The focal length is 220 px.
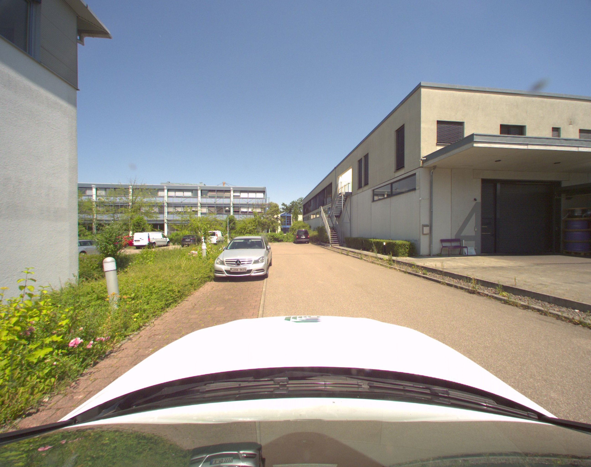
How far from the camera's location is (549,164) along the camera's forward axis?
11.3 metres

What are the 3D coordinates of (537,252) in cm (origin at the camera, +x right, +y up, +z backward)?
(1368, -118, -1274)

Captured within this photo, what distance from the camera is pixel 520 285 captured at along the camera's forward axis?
5.54 metres

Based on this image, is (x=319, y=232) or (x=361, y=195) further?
(x=319, y=232)

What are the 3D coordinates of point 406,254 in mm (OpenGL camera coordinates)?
(5694, -1182, -11736)

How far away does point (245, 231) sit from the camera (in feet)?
107

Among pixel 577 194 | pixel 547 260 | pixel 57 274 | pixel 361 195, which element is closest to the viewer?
pixel 57 274

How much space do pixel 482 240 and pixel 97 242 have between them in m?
21.1

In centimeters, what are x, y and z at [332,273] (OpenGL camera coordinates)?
(124, -155, -841)

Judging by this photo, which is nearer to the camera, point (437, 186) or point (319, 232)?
point (437, 186)

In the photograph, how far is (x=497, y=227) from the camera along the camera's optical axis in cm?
1268

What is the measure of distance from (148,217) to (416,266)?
1507 inches

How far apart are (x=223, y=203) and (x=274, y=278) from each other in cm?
3719

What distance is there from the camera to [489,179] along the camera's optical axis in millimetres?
12336

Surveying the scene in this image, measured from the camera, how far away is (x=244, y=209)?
42.9m

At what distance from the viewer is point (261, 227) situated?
34489 mm

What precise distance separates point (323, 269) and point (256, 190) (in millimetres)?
36297

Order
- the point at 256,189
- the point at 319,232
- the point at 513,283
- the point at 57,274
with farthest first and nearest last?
1. the point at 256,189
2. the point at 319,232
3. the point at 57,274
4. the point at 513,283

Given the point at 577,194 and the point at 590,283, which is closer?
the point at 590,283

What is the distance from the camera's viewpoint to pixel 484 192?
499 inches

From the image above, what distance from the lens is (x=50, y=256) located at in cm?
652

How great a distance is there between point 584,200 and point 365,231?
41.9 feet

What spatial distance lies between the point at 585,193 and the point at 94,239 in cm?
2769
